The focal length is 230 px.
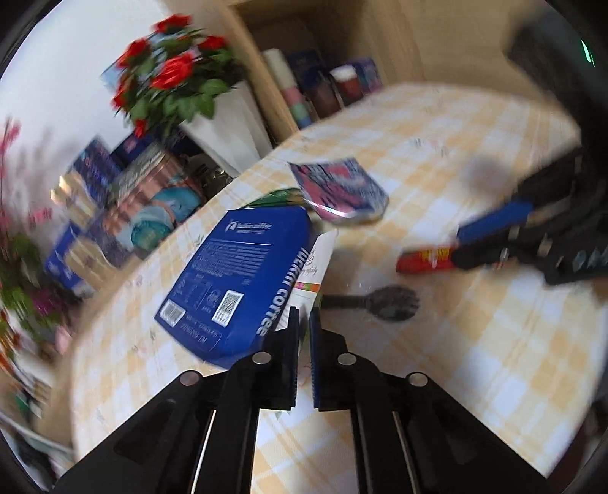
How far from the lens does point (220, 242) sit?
8.93 inches

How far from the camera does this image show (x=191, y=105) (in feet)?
0.95

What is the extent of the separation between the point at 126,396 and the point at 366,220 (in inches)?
14.31

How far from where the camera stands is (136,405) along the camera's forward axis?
180mm

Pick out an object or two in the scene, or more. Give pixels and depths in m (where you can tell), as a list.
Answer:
- blue coffee box [235,273]: 0.188 m
- thin white wrapper [315,266]

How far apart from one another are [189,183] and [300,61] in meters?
0.58

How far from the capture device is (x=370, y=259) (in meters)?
0.19

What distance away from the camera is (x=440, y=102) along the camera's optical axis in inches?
13.54

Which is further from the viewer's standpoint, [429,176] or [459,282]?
[429,176]

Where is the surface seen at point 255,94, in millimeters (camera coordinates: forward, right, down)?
(421, -103, -348)

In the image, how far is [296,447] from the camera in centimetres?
11.6

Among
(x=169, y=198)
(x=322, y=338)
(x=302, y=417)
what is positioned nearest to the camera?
(x=322, y=338)

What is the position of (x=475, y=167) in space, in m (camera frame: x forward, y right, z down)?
(0.204, 0.202, -0.100)

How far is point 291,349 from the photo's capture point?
89 millimetres

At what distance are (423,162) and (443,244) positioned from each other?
13.1 centimetres

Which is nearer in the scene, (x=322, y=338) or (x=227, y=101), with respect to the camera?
(x=322, y=338)

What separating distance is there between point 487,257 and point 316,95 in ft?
1.91

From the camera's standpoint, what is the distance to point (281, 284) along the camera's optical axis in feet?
0.55
